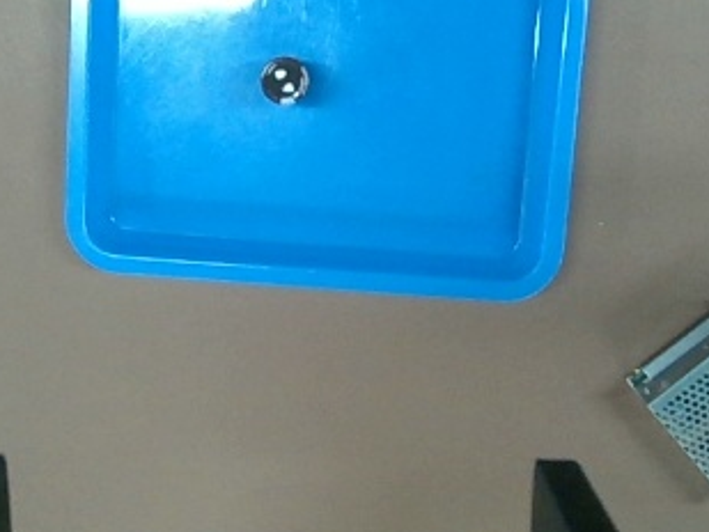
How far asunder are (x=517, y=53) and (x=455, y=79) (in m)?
0.04

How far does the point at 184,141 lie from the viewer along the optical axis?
60.7cm

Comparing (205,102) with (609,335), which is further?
(609,335)

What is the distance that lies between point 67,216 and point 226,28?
167mm

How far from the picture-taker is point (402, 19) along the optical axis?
59.0 centimetres

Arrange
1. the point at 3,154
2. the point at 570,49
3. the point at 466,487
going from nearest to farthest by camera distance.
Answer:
1. the point at 570,49
2. the point at 3,154
3. the point at 466,487

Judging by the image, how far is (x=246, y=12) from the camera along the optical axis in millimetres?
588

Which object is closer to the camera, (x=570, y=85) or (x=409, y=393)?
(x=570, y=85)

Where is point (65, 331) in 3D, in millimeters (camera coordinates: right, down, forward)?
(-207, 46, 639)

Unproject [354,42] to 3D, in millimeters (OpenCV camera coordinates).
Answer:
(0, -152, 593)

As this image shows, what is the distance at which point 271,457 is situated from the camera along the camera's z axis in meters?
0.66

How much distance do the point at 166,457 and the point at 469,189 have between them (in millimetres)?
293

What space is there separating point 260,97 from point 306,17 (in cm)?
6.3

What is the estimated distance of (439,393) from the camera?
651 millimetres

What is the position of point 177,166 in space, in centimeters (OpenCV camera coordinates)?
(-12.3, -7.0, 61.1)

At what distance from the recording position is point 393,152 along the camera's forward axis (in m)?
0.61

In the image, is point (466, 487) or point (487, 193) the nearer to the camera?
point (487, 193)

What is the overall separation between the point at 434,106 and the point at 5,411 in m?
0.38

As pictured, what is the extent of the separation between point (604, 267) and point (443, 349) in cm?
12.6

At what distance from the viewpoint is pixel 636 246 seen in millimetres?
627

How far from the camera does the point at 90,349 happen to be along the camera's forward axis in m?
0.64

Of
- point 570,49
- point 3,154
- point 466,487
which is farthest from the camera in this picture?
point 466,487

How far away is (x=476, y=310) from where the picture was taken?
25.08 inches
